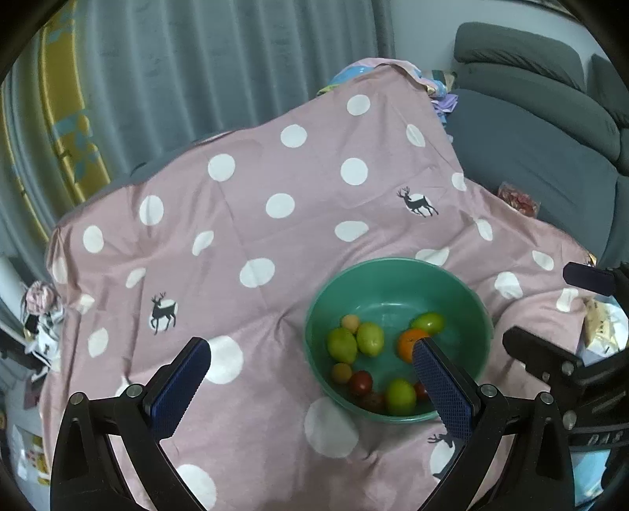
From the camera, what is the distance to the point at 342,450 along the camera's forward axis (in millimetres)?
196

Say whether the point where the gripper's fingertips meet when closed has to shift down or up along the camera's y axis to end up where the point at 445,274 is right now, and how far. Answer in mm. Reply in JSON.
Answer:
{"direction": "up", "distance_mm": 27}

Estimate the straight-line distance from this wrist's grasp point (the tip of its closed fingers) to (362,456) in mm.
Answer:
161

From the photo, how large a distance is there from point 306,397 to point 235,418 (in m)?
0.099

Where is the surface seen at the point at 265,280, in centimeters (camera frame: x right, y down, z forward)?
(-8.2, 2.1, 41.5)

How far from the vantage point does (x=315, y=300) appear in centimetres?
27.5

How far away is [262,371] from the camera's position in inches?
11.48

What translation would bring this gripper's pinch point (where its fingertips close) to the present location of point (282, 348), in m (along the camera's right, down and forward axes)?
(-0.038, 0.067, 0.167)

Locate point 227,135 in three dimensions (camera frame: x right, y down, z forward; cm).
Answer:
(-21.8, -34.2, 52.7)

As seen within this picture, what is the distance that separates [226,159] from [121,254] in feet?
1.179

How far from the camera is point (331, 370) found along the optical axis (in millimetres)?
266

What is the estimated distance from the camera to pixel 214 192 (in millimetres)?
529

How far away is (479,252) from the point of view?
1.344 ft

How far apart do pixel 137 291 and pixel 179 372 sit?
49.5 centimetres

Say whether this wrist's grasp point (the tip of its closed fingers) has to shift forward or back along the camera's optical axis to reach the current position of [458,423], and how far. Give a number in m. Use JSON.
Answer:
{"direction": "back", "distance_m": 0.074}

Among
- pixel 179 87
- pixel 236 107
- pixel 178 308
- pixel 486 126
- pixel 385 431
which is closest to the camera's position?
pixel 385 431

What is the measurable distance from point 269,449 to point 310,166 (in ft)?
1.893

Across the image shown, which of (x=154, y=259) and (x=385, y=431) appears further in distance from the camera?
(x=154, y=259)

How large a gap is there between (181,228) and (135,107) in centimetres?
59.7

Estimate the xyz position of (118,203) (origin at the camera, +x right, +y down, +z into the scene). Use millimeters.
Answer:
(-468, -156, 431)

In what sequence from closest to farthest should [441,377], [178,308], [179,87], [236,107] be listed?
[441,377] → [178,308] → [179,87] → [236,107]

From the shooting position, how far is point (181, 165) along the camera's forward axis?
1.605 ft

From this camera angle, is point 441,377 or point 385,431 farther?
point 385,431

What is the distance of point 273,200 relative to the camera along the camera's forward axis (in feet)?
1.824

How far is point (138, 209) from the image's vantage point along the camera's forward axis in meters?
0.458

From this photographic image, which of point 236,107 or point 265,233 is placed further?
point 236,107

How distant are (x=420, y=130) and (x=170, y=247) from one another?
701mm
